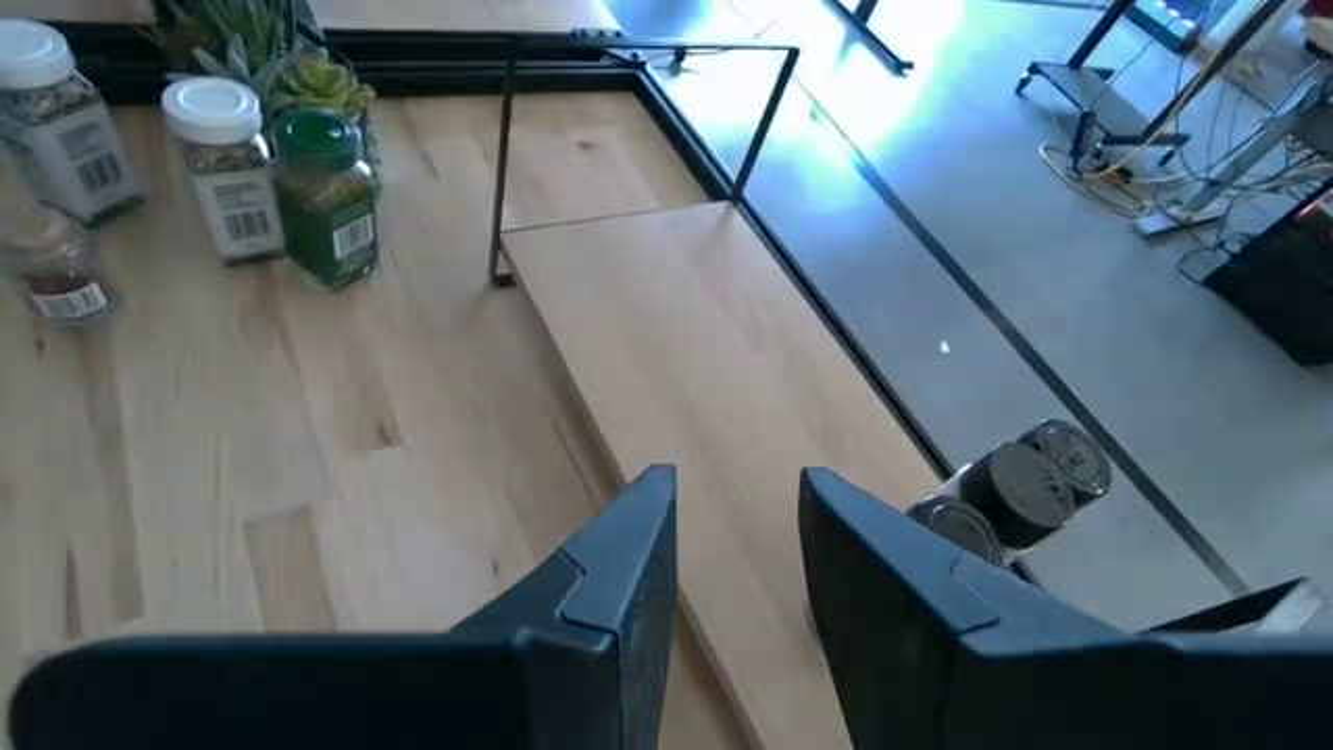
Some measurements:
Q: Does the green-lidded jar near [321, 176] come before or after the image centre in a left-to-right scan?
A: Before
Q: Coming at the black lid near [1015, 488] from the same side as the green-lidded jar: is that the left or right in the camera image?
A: Left
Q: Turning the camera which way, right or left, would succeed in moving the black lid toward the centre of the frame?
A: Right
